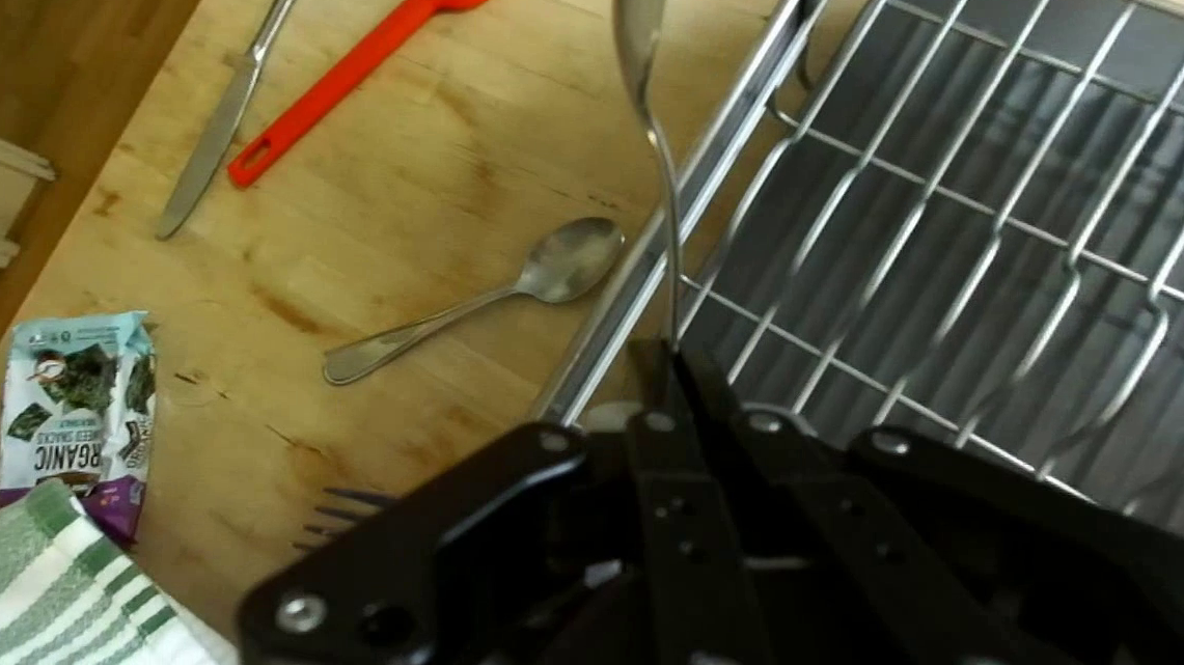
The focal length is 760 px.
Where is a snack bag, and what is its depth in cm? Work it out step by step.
Pixel: (78, 400)
Edge pixels: (1, 413), (153, 429)
Apparent size = √((153 − 1)² + (429 − 413)²) = 153 px
Actual size ≈ 9.0 cm
Distance = focal length × actual size / apparent size = 760 × 9.0 / 153 = 44.7 cm
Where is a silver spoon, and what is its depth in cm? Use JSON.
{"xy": [648, 22], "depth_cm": 15.8}
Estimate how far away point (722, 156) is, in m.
0.321
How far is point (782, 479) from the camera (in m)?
0.107
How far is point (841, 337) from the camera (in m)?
0.336
